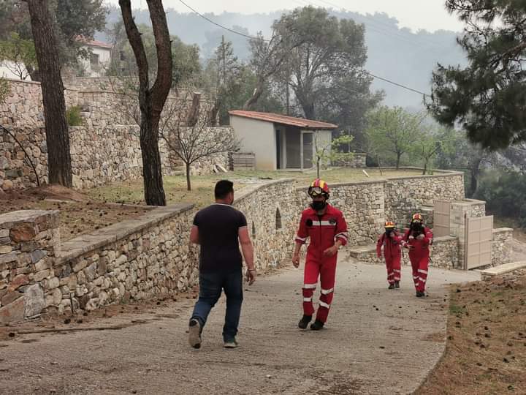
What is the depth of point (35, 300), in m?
7.58
